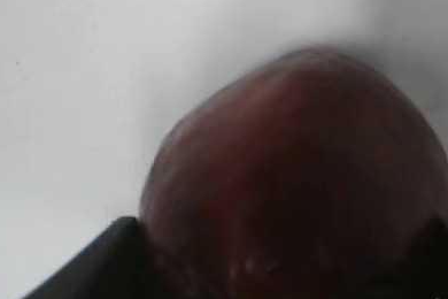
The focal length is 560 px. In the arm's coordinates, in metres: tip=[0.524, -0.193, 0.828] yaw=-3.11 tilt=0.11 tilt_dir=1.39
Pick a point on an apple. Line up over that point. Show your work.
Apple: pixel (295, 176)
Spot straight below the gripper: (298, 260)
Error right in the image ≈ -0.001 m
Error up in the image ≈ 0.028 m
Image right, in the arm's axes = (cos(yaw), sin(yaw)) = (cos(-3.11), sin(-3.11)) = (-1.000, -0.032)
Image up, in the arm's axes = (-sin(yaw), cos(yaw)) = (0.032, -1.000)
Move = error right · image right + error up · image up = -0.001 · (-1.000, -0.032) + 0.028 · (0.032, -1.000) = (0.002, -0.028) m
Goal = tip + move = (0.524, -0.193) + (0.002, -0.028) = (0.526, -0.221) m
Distance to move = √(0.002² + (-0.028)²) = 0.028 m
Already lined up (within 0.02 m)? 0.028 ≥ 0.02, so no
